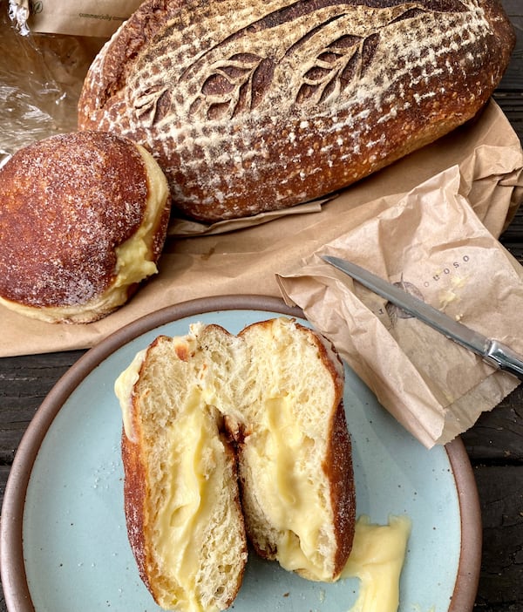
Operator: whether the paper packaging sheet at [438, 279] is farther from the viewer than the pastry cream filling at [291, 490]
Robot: Yes.
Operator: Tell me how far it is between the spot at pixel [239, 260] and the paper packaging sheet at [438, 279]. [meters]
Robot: 0.097 meters.
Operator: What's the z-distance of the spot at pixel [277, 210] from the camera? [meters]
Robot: 0.457 meters.
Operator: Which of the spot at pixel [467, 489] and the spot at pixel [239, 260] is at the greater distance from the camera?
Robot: The spot at pixel [239, 260].
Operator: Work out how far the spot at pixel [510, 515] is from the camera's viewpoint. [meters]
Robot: 0.397 meters.
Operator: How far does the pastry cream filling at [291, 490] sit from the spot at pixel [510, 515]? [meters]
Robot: 0.111 meters.
